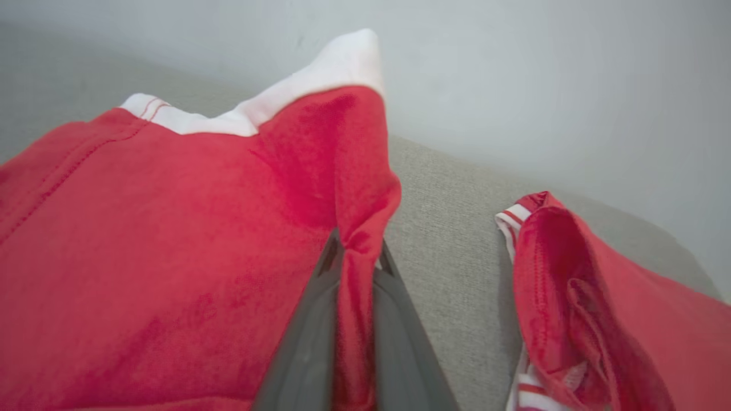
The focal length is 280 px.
- camera depth of the spot at pixel (x=492, y=66): 31.5 centimetres.
- distance the spot at pixel (x=576, y=180) to the spot at pixel (x=492, y=66): 22.2 centimetres.
- the spot at pixel (x=148, y=68) camera range: 26.1 centimetres.
- the spot at pixel (x=599, y=97) z-depth: 31.6 centimetres.
- the spot at pixel (x=483, y=129) z distance from camera: 37.6 centimetres.
- the spot at pixel (x=576, y=180) distance from lens: 40.3 centimetres.
- the spot at pixel (x=599, y=97)–the spot at pixel (x=148, y=68) distance: 48.1 centimetres.
- point-to-point distance the spot at pixel (x=483, y=129)–the spot at pixel (x=414, y=61): 13.0 centimetres.
